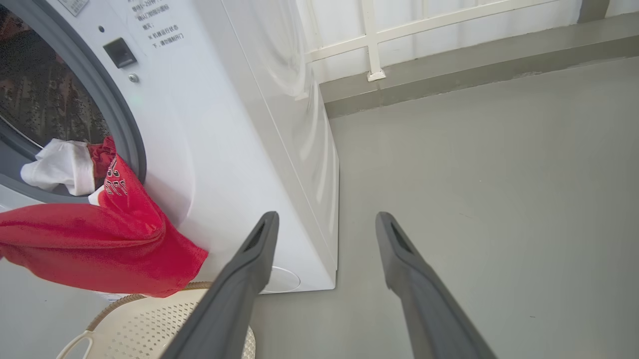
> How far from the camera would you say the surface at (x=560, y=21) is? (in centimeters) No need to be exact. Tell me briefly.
In this image, the depth of the surface at (x=560, y=21) is roughly 95 cm.
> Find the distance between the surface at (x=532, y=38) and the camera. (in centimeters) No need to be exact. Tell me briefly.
The distance from the camera to the surface at (x=532, y=38) is 94 cm.
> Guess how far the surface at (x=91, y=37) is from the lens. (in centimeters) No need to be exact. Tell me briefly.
The camera is separated from the surface at (x=91, y=37) by 21 cm.
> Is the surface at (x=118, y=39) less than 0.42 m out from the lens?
yes
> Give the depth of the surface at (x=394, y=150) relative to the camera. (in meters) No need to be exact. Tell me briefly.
Looking through the camera, the surface at (x=394, y=150) is about 0.78 m away.
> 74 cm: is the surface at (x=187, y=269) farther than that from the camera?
no
